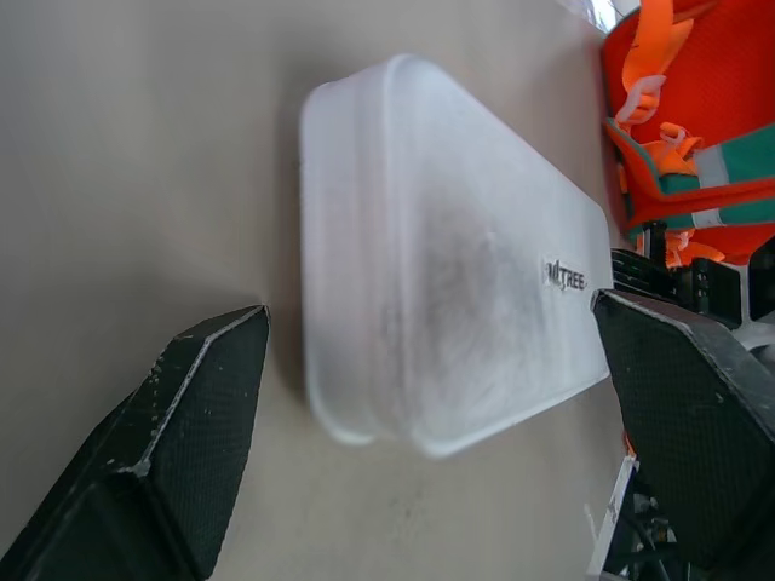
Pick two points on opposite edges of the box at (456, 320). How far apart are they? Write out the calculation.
Real size ≈ 8.4 cm
Endpoints: (452, 80), (459, 451)
Size in pixels = sqrt((459 - 452)^2 + (451 - 80)^2) = 371 px
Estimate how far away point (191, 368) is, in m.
0.07
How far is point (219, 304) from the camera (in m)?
0.09
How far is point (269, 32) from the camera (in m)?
0.11
